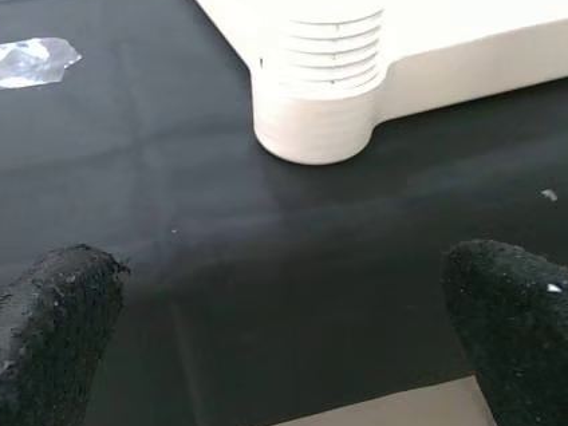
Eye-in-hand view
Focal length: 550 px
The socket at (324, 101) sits 0.217 metres from the camera.
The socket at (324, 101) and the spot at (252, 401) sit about 0.131 metres from each other.
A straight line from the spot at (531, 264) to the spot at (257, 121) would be 0.166 metres long.
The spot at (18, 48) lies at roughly 0.313 metres from the camera.
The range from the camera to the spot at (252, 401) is 0.235 metres.
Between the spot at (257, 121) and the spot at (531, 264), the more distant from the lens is the spot at (257, 121).
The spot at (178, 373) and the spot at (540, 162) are 0.177 metres apart.
